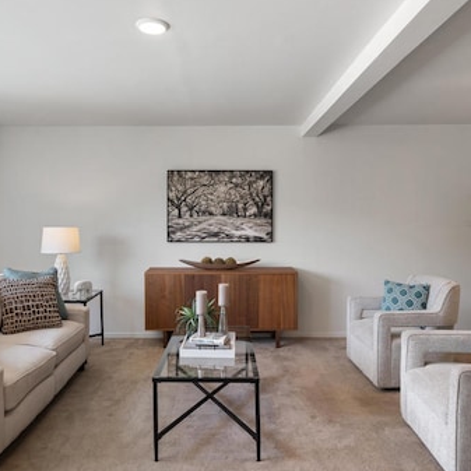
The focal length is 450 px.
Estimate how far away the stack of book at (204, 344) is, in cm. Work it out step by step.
Edges: (179, 346), (236, 346)
Physical size ~ 36.4 cm
Size in the image = 236 - 179 = 57 px
Distance from the camera = focal length * physical size / size in the image = 450 * 36.4 / 57 = 287.4 cm
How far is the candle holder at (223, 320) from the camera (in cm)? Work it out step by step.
Edges: (223, 306), (223, 335)
Physical size ~ 20.1 cm
Size in the image = 335 - 306 = 29 px
Distance from the camera = focal length * physical size / size in the image = 450 * 20.1 / 29 = 311.9 cm
